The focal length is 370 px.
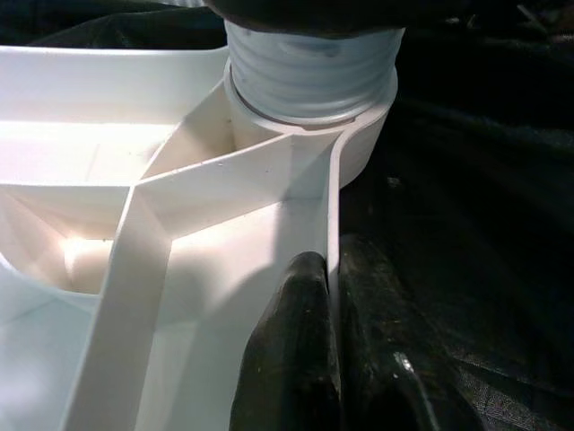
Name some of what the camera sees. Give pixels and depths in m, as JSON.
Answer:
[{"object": "socket", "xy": [309, 85], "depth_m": 0.088}]

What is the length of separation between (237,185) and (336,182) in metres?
0.045

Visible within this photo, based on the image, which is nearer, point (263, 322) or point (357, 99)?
point (263, 322)

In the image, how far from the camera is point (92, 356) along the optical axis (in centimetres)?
8.6

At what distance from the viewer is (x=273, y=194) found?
0.430 feet

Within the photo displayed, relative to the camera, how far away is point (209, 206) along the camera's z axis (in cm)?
12.7

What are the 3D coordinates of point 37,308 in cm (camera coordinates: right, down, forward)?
(-8.1, 2.9, 11.7)

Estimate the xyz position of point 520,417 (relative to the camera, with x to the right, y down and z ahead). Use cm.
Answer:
(5.6, 4.8, 8.8)

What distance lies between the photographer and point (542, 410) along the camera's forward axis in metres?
0.090

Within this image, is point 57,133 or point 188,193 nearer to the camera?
point 188,193

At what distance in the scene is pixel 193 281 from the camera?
122 mm

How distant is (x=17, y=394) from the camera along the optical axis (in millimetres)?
104

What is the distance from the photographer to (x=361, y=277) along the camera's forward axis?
2.78 inches

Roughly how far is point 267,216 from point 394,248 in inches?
1.81

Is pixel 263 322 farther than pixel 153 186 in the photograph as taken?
No

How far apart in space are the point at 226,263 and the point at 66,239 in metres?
0.065

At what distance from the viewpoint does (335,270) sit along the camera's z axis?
0.078 m

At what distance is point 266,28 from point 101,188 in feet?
0.245
